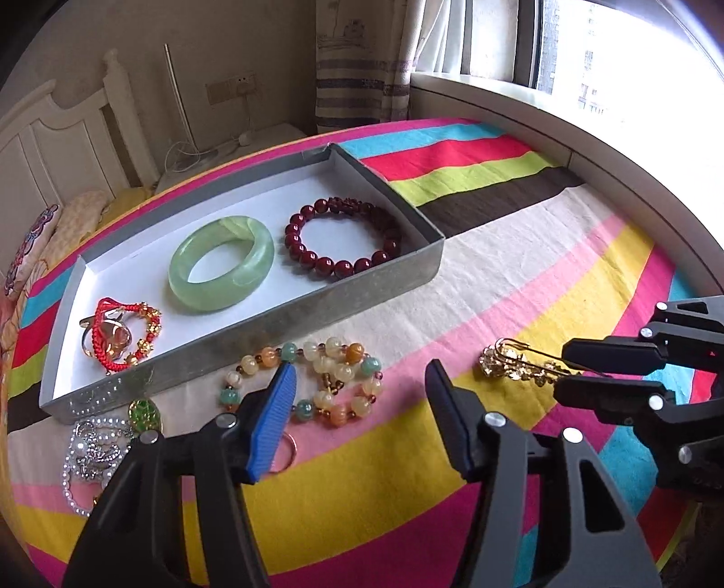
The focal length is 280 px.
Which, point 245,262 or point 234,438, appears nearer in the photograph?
point 234,438

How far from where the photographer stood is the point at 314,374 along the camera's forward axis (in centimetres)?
13.2

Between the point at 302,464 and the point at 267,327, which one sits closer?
the point at 302,464

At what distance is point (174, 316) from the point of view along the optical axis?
154 millimetres

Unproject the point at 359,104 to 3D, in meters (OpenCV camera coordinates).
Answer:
(-0.005, -0.530, 0.635)

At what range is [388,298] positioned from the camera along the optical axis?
0.510ft

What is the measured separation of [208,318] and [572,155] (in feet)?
1.518

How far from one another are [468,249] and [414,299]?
0.061 metres

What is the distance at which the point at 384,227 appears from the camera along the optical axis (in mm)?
183

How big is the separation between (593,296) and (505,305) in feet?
0.274

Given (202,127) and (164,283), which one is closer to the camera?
(164,283)

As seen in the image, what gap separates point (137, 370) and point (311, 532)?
11.0cm

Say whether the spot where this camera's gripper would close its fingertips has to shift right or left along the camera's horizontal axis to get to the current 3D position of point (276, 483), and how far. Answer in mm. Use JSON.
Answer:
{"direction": "left", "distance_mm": 37}

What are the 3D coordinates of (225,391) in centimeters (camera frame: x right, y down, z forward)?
(-6.8, 4.7, 12.3)

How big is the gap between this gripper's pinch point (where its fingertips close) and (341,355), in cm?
1.1

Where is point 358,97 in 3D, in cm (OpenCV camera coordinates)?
(-0.7, -54.8, 62.0)

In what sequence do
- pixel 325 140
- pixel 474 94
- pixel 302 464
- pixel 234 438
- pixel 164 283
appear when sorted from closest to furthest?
pixel 234 438
pixel 302 464
pixel 164 283
pixel 325 140
pixel 474 94

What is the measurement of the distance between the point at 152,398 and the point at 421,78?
683 mm

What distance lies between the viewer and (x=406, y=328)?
0.481ft

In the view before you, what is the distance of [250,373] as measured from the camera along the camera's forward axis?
0.130 meters

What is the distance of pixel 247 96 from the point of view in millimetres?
734

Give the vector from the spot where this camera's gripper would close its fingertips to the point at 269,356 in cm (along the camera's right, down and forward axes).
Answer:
(-4.6, -0.6, 0.2)

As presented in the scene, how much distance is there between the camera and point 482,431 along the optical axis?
72mm

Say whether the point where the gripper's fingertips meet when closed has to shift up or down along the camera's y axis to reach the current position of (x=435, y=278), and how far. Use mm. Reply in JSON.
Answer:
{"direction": "up", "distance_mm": 46}

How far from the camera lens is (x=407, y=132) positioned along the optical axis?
1.105 feet

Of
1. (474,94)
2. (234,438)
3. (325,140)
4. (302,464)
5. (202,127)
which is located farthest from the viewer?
(202,127)

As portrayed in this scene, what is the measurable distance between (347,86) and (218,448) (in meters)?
0.814
